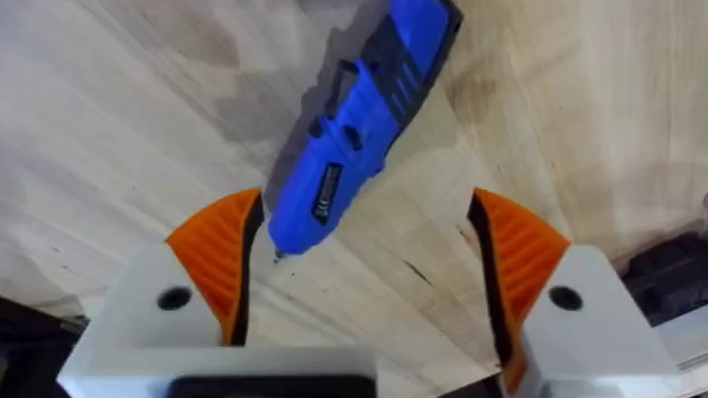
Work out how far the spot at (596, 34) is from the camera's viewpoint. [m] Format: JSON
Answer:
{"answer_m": 0.267}
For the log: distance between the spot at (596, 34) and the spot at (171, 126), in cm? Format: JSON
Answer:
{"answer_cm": 28.4}
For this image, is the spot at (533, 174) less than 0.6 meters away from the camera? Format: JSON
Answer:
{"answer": true}
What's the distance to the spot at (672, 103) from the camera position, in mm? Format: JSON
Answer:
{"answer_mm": 320}
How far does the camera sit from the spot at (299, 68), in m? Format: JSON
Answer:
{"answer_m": 0.251}
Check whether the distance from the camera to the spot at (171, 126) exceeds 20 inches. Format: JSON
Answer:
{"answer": false}
